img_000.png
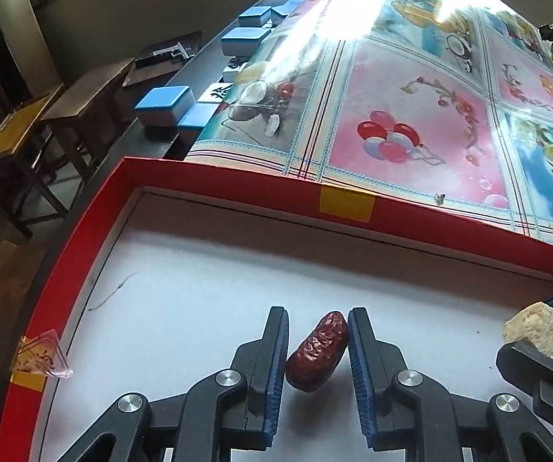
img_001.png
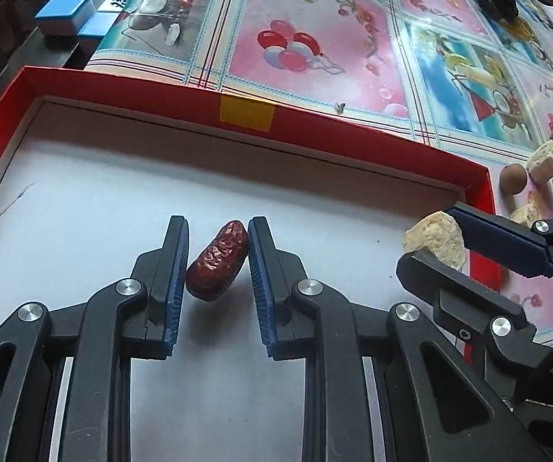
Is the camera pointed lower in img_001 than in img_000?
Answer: Yes.
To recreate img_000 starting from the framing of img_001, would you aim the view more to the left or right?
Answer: Left.
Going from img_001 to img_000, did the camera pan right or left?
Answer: Left.
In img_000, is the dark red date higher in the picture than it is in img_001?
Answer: No.
